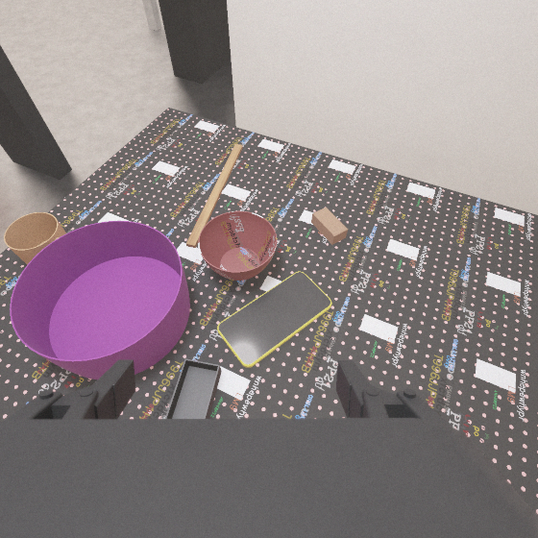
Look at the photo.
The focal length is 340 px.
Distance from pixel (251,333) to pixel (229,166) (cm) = 35
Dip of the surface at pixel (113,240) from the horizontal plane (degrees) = 87
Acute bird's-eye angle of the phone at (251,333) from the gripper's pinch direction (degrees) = 37
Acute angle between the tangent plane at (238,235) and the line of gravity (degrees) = 29
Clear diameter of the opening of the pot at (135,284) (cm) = 20
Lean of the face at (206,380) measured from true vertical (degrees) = 90
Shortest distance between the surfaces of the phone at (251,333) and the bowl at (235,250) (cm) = 3
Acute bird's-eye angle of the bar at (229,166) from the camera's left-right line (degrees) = 76
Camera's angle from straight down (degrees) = 34
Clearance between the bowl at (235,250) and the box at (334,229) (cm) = 10
